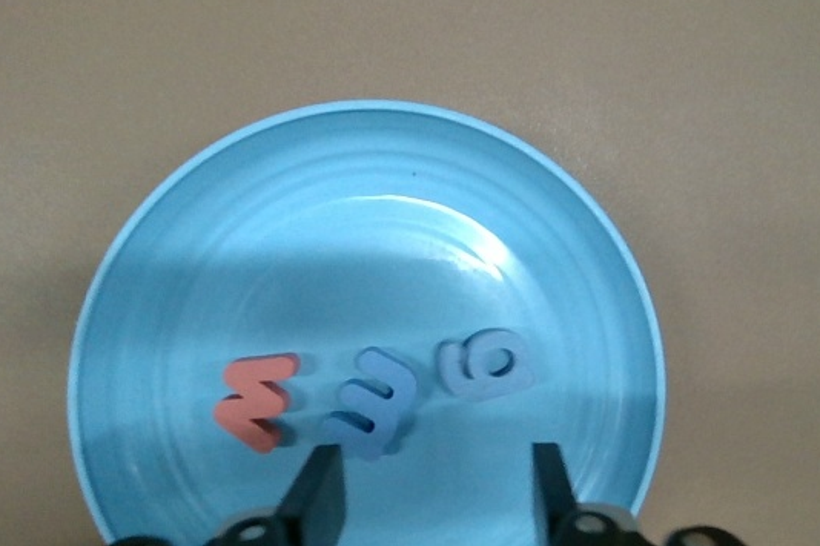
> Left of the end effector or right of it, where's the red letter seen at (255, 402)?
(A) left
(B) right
A
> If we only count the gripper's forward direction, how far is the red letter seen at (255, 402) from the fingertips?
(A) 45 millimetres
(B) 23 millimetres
A
